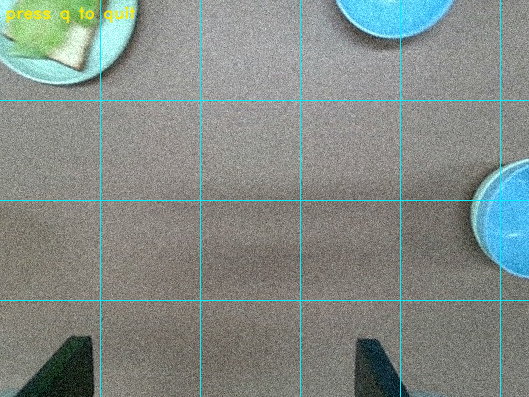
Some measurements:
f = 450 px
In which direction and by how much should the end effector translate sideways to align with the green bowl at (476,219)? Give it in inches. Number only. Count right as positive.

10.4

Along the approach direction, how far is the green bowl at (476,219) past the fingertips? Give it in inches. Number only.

13.6

